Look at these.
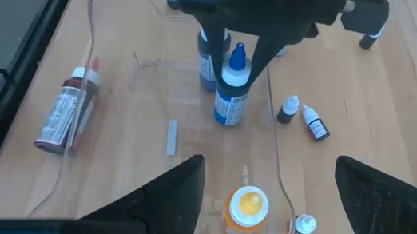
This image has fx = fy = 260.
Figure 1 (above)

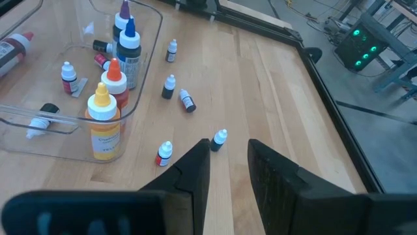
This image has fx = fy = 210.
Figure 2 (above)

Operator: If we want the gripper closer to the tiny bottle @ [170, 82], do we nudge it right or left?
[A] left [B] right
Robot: [A] left
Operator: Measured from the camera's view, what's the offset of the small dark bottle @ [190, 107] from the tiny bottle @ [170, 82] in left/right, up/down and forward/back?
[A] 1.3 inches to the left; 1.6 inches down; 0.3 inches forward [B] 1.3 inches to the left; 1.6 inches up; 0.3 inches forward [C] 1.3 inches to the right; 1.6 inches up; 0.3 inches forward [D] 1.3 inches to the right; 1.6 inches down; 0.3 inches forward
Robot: [D] 1.3 inches to the right; 1.6 inches down; 0.3 inches forward
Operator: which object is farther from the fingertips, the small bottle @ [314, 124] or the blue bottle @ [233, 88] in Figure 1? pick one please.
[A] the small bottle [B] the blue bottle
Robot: [A] the small bottle
